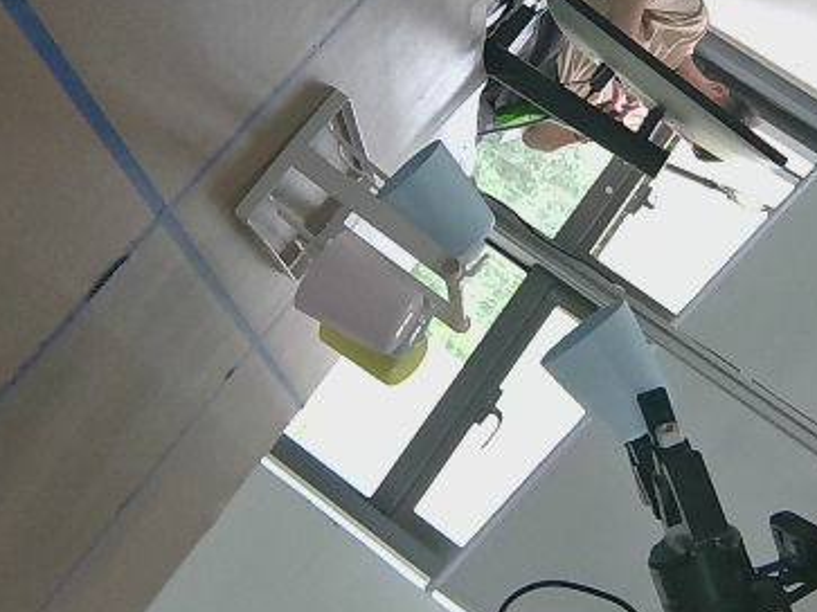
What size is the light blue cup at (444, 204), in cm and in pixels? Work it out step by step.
True size ≈ 9.1 cm
Opposite edges: (404, 164), (482, 242)
Size in the image = √((482 − 404)² + (242 − 164)²) = 110 px
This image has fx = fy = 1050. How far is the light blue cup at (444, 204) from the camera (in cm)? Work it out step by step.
Depth = focal length × true size / size in the image = 1050 × 9.1 / 110 = 86.9 cm
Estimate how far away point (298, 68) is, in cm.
77.1
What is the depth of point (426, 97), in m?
1.101
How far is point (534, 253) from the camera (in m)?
1.527
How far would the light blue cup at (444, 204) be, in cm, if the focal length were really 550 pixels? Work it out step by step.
Depth = focal length × true size / size in the image = 550 × 9.1 / 110 = 45.5 cm
